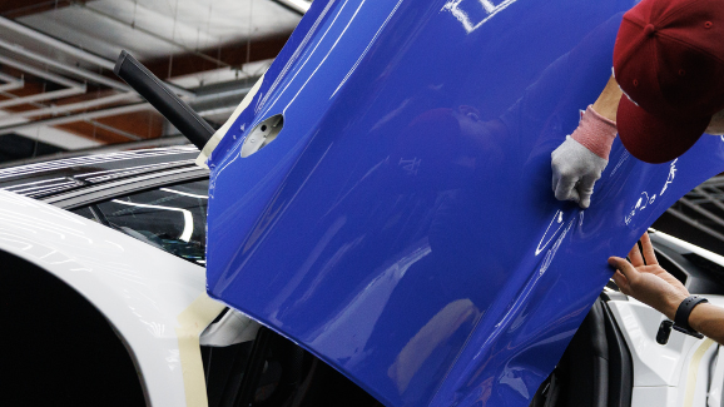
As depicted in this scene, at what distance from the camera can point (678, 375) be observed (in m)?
2.38

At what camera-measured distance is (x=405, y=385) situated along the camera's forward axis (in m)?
1.62

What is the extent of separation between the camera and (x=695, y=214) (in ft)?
52.6

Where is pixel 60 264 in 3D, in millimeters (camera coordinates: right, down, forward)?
(-383, 75, 1492)

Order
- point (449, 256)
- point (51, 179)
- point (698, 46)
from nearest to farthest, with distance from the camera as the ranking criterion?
1. point (698, 46)
2. point (449, 256)
3. point (51, 179)

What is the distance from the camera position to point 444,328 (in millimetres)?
1650

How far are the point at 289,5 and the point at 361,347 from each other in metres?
7.44

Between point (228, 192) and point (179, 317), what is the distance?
0.23 metres

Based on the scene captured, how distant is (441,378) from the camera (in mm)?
1661

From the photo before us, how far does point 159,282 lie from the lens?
160cm

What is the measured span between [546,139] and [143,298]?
26.1 inches

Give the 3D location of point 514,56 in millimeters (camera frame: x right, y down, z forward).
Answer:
(241, -232, 1716)

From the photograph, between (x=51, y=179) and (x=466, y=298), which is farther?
(x=51, y=179)

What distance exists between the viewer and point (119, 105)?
35.8ft

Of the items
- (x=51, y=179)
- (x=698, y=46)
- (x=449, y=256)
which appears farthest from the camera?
(x=51, y=179)

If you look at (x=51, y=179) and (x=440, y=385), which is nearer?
(x=440, y=385)

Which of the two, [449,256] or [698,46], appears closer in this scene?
[698,46]

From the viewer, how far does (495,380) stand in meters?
1.72

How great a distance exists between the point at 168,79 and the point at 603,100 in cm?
1161

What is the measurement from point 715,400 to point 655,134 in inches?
46.6

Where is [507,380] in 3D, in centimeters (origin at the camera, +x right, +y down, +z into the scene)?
(23, 28, 174)

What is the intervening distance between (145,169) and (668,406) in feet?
3.92

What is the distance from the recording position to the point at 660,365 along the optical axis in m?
2.37
